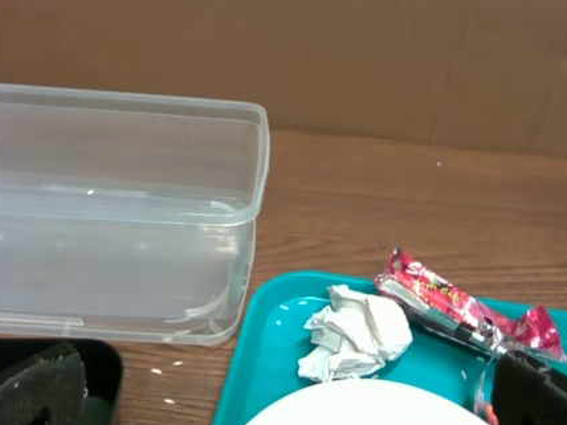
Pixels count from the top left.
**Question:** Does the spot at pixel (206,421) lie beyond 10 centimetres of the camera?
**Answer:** yes

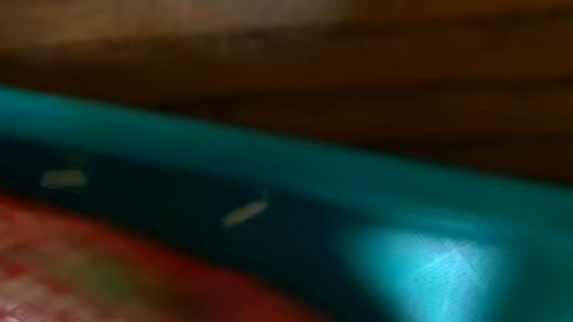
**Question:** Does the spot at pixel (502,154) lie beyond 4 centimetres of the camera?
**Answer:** yes

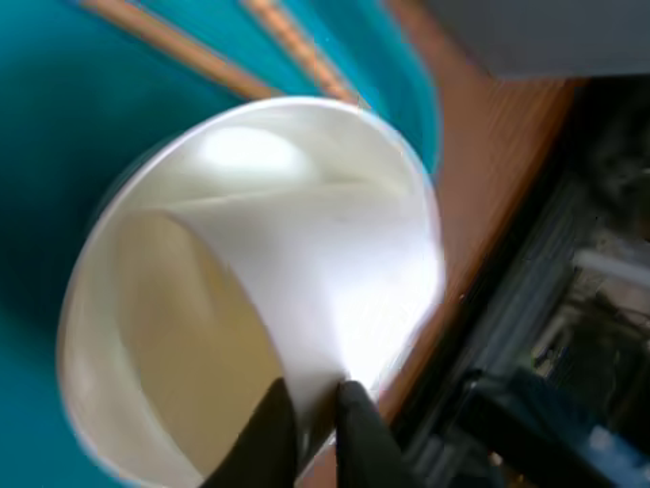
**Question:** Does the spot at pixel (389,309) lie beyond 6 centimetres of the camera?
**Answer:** yes

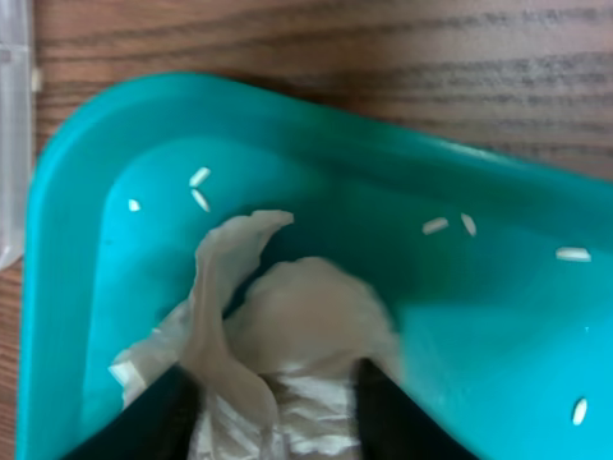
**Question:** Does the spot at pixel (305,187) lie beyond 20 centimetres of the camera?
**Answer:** no

